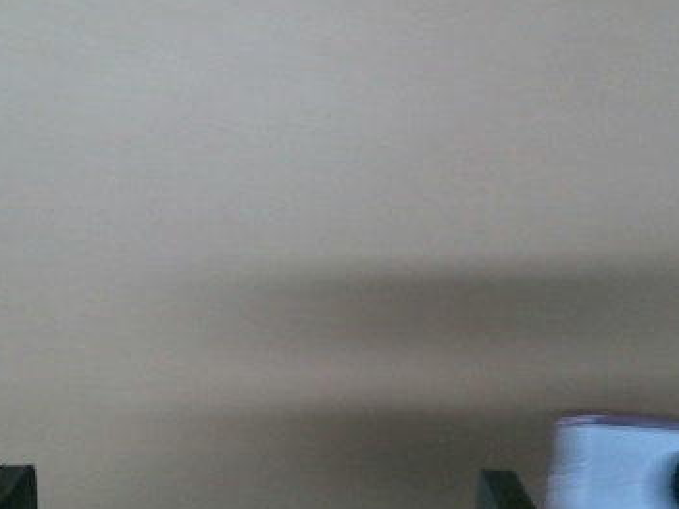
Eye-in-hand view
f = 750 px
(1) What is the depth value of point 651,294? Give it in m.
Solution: ~0.321 meters.
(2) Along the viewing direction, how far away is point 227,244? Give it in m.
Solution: ~0.317 meters.
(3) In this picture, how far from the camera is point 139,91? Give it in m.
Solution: ~0.308 meters.
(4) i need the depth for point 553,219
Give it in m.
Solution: ~0.316 meters.
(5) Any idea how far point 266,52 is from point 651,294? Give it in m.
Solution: ~0.191 meters.
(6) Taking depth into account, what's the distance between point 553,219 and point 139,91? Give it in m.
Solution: ~0.182 meters.
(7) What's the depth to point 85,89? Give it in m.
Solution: ~0.307 meters.
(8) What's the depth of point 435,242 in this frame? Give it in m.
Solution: ~0.317 meters.
